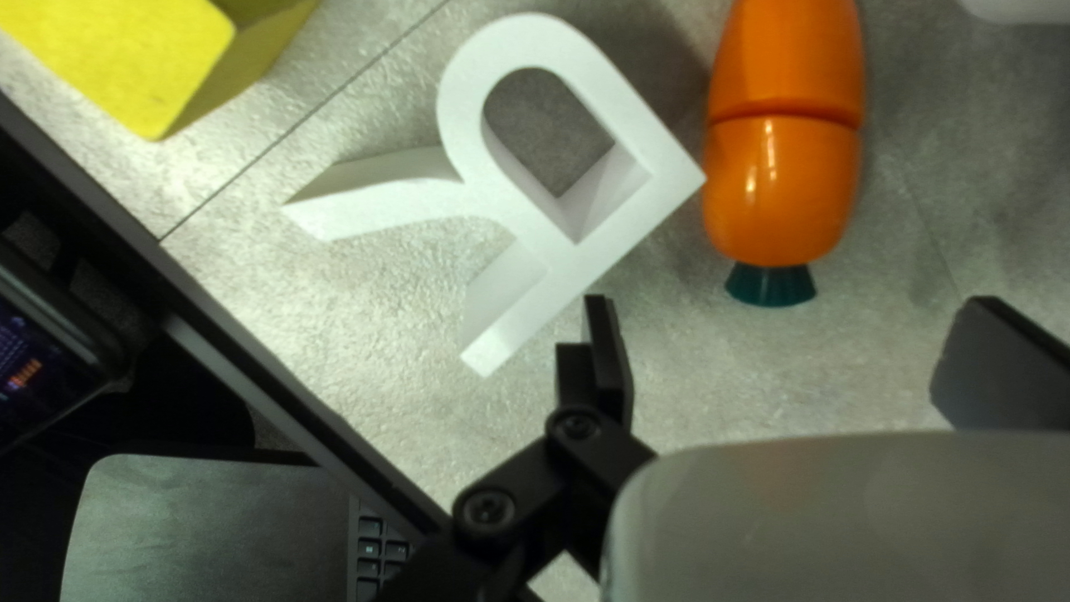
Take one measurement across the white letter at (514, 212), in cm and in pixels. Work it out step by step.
True size ≈ 4.4 cm
Edges: (438, 127), (585, 291)
Apparent size = √((585 − 438)² + (291 − 127)²) = 220 px
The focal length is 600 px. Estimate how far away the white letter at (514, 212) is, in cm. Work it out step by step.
Depth = focal length × true size / apparent size = 600 × 4.4 / 220 = 12.0 cm
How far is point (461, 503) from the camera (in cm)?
9.7
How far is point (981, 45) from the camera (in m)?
0.150
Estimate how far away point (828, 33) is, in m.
0.122
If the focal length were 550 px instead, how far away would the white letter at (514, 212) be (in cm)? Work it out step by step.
Depth = focal length × true size / apparent size = 550 × 4.4 / 220 = 11.0 cm
